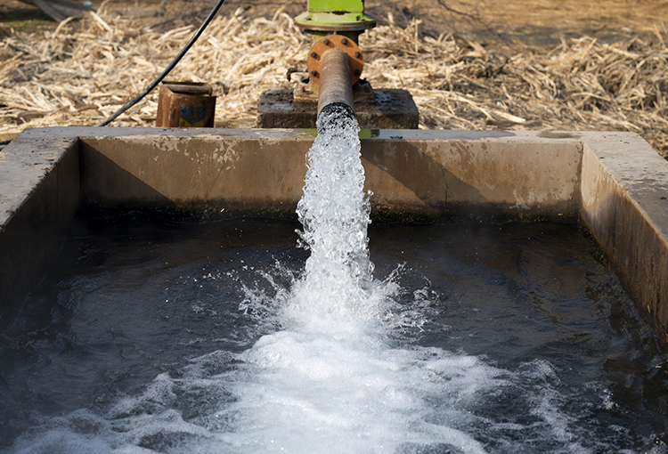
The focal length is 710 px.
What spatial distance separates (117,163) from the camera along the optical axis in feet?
16.3

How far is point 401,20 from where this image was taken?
1071cm

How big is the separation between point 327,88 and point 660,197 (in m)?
2.04

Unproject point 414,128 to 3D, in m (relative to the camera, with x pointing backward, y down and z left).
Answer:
(-5.82, -0.80, -0.66)

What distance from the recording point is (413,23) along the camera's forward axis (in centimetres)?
991

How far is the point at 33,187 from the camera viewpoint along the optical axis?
13.3ft

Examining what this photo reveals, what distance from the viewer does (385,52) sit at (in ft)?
31.2

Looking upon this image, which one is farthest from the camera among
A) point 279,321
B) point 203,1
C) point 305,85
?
point 203,1

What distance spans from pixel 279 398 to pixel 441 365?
82 cm

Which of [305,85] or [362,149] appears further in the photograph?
[305,85]

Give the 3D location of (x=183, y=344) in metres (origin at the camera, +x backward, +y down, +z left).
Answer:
(-3.67, 0.61, 0.78)

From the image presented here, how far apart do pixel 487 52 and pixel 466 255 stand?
5.70m

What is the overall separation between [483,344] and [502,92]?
18.4 feet

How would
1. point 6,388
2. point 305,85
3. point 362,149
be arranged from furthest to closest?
point 305,85 > point 362,149 > point 6,388

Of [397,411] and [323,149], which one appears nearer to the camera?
[397,411]

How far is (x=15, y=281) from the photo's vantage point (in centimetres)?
374

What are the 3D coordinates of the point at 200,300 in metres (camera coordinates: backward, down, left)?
(-4.10, 0.42, 0.77)

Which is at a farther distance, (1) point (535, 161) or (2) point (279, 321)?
(1) point (535, 161)

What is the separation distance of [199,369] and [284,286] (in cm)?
96

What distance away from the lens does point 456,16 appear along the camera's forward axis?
1227 cm

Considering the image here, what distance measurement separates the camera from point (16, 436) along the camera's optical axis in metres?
2.98

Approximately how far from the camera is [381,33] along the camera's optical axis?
396 inches

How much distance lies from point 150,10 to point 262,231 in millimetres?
9167
